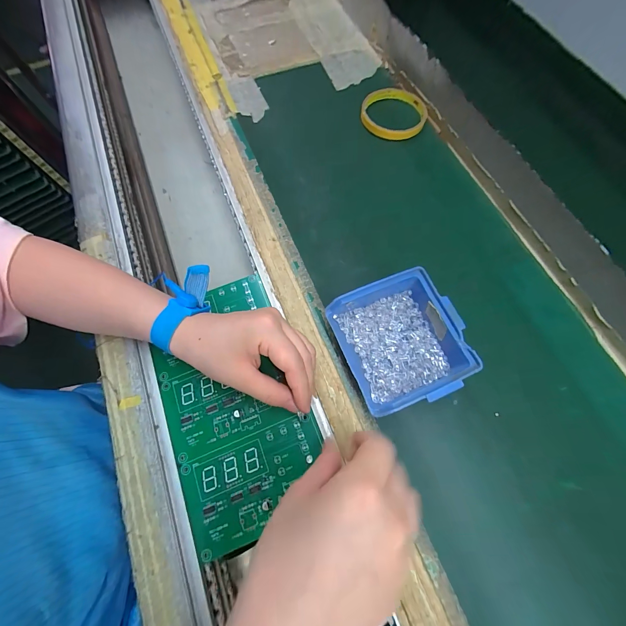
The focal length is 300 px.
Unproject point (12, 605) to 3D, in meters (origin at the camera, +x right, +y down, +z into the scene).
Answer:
(-0.168, 0.164, 0.169)

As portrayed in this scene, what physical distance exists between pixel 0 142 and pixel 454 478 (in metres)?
0.908

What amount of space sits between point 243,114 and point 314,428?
0.409 metres

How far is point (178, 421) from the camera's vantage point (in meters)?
0.280

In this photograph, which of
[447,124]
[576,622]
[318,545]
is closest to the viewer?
[318,545]

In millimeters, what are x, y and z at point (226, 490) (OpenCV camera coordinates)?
(-74, 152, 259)

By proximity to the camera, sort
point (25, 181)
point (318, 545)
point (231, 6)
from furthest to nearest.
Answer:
point (25, 181) > point (231, 6) > point (318, 545)

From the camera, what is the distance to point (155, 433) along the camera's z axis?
0.886 ft

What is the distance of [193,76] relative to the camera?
452 mm

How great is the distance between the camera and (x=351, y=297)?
0.853ft

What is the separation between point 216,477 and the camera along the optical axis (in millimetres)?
262

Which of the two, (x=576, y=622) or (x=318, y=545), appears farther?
(x=576, y=622)

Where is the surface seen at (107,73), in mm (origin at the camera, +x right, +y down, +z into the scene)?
(-391, -457, 575)

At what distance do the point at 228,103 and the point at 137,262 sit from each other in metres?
0.256

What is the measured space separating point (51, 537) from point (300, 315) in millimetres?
246

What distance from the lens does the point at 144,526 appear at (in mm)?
243

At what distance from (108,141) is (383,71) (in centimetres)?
40.8

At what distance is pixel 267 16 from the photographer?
1.650 feet

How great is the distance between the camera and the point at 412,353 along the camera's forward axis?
0.277 m

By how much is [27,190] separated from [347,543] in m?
0.888

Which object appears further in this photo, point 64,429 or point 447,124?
point 447,124

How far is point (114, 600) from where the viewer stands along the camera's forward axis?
0.264 m

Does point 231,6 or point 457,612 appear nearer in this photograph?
point 457,612
